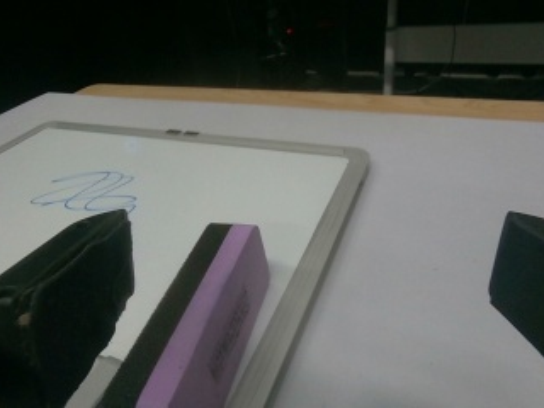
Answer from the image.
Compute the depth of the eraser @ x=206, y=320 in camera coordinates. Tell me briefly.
I'd say 0.158 m.
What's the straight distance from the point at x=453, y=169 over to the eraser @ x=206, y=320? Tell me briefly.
Somewhere around 0.251 m.
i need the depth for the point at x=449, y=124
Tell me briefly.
0.375 m, roughly.
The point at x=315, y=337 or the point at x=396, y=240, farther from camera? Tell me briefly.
The point at x=396, y=240 sits farther back.
